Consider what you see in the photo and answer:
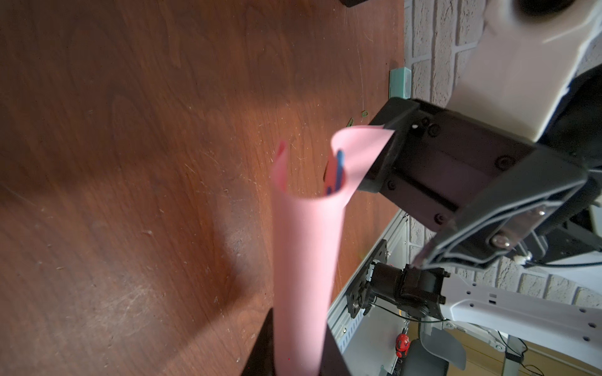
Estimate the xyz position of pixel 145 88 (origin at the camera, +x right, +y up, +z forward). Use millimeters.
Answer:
(-104, 67, 144)

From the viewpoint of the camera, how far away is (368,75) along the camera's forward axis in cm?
38.4

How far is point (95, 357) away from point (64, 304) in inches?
1.67

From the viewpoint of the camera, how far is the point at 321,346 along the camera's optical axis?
62 mm

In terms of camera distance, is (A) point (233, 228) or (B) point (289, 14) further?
(B) point (289, 14)

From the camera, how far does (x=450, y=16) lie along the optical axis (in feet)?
1.527

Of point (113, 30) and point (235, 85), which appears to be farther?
point (235, 85)

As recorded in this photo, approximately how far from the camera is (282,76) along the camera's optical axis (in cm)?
23.3

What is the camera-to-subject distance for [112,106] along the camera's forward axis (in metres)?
0.133

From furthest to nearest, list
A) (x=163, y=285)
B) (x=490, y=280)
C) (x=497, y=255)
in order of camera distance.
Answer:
(x=490, y=280)
(x=163, y=285)
(x=497, y=255)

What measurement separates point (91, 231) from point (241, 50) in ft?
0.579

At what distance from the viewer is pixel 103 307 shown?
141 mm

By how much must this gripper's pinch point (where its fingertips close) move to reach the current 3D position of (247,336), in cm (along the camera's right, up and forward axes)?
(-5.5, -9.9, 14.1)

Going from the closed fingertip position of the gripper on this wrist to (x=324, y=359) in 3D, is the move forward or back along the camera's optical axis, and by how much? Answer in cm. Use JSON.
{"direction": "back", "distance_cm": 3.0}

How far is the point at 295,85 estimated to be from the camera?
0.249 meters

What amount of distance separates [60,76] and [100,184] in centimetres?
5.8

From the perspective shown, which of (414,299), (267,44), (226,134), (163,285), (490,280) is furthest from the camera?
(490,280)

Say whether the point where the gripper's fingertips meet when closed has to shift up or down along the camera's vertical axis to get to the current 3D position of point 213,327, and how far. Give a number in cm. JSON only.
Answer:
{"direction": "down", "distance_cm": 7.0}

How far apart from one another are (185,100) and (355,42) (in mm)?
296

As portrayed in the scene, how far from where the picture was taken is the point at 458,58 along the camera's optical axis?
479mm

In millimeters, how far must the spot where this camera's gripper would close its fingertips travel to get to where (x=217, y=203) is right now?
128

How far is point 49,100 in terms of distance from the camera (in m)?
0.114

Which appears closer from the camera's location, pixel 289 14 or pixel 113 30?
pixel 113 30

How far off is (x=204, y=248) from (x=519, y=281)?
791mm

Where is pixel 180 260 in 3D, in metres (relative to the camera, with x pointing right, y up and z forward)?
(-0.096, -0.051, 0.174)

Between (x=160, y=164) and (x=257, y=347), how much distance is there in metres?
0.140

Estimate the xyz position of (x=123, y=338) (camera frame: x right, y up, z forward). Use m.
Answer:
(-0.124, -0.097, 0.151)
